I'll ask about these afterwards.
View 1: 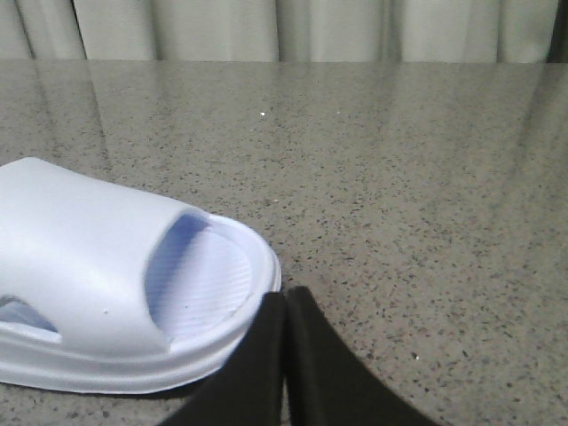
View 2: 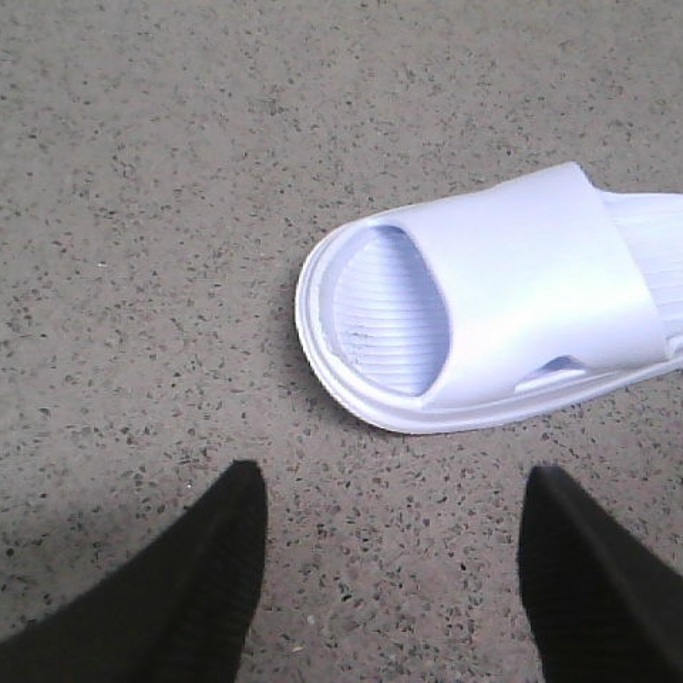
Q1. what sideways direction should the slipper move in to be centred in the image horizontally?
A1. Left.

